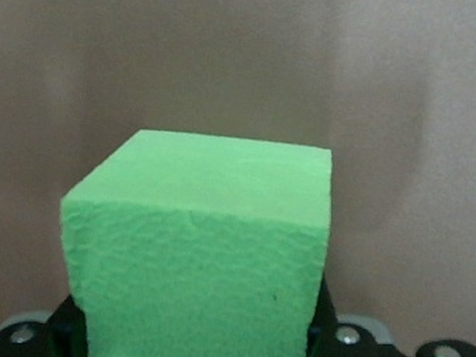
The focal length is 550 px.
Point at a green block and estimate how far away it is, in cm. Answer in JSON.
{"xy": [195, 234], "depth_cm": 11.5}
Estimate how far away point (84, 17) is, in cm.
17.1
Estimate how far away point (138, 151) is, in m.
0.149
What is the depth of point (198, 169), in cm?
13.7
